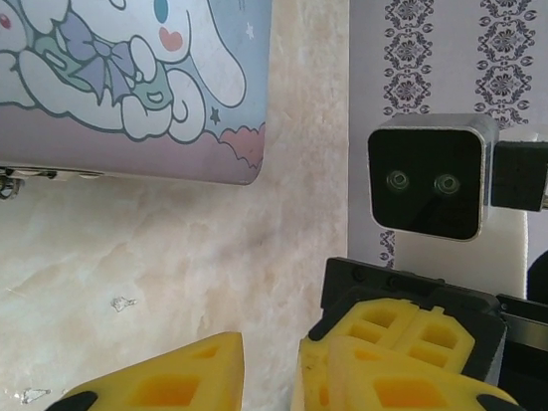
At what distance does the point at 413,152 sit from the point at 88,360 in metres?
0.168

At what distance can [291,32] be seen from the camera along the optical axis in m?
0.371

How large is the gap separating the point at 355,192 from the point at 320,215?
202mm

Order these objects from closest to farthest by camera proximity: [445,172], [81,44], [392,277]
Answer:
[81,44], [445,172], [392,277]

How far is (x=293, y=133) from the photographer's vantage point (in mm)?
389

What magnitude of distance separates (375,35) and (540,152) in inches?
21.77

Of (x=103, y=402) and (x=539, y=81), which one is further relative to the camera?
(x=539, y=81)

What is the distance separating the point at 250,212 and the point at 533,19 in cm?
50.2

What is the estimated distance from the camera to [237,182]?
5.88 inches

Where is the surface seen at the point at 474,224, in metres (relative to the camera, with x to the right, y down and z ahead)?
(0.071, 0.007, 0.135)

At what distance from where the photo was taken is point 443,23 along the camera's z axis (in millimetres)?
573

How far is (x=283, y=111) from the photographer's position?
1.192ft

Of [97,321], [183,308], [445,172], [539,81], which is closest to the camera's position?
[445,172]

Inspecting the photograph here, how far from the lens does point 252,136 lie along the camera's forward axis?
156mm

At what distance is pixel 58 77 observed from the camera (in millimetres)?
81

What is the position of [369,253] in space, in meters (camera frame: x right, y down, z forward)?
(0.163, 0.082, 0.665)

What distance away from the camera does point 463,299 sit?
0.133 m

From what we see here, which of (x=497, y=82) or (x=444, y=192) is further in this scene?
(x=497, y=82)

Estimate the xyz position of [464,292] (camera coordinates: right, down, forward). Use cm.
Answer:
(6.9, 3.1, 13.8)

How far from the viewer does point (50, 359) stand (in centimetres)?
16.3

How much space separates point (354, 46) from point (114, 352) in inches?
22.95

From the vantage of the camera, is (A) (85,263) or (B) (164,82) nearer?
(B) (164,82)

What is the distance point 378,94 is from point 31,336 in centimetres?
58.5
